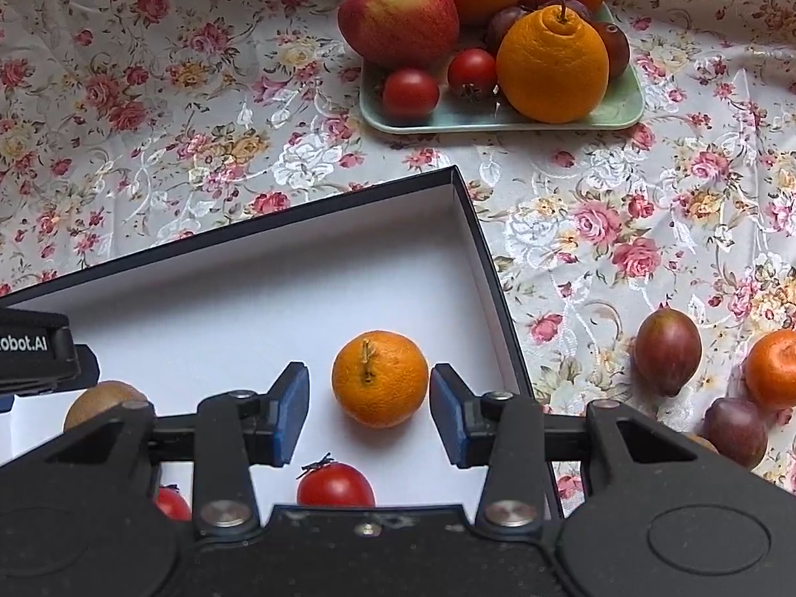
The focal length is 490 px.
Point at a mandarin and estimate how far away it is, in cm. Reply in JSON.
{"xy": [381, 375], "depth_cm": 19.5}
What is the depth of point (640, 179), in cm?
25.4
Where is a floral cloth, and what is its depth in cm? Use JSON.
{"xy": [91, 54], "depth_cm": 30.0}
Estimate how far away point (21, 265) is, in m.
0.307
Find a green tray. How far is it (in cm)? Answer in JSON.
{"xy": [620, 110], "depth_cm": 27.7}
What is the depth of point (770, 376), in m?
0.172
